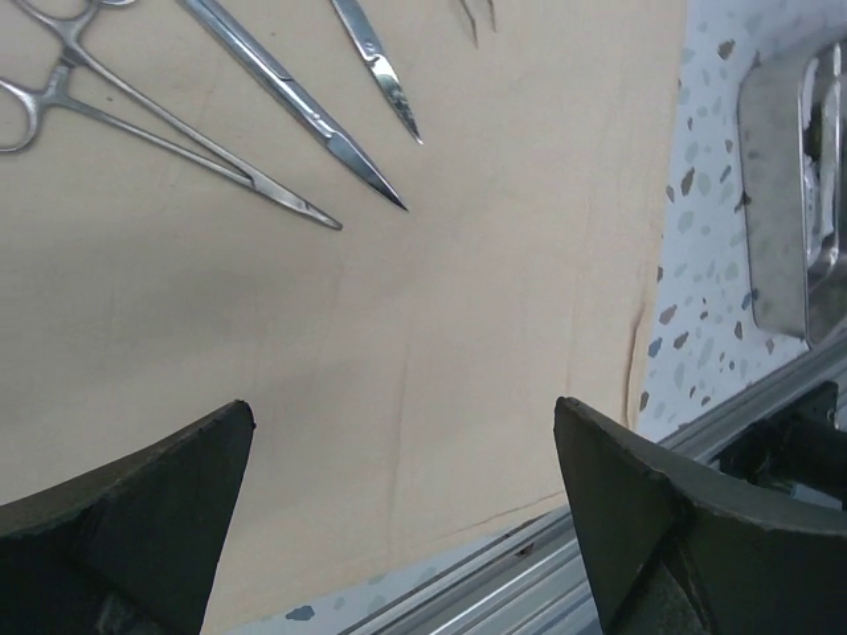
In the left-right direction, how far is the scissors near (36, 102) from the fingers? Roughly 123 millimeters left for the scissors near (36, 102).
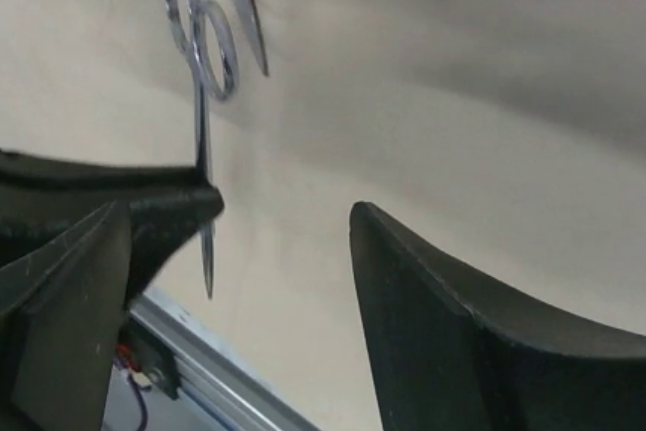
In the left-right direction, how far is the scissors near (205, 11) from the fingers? Roughly 14 millimeters left for the scissors near (205, 11).
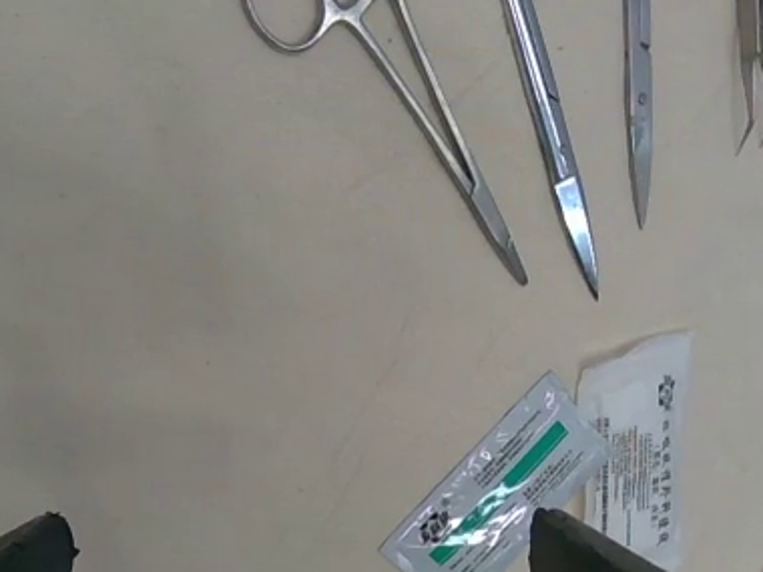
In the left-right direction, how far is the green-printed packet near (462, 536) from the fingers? Roughly 54 millimeters right for the green-printed packet near (462, 536).
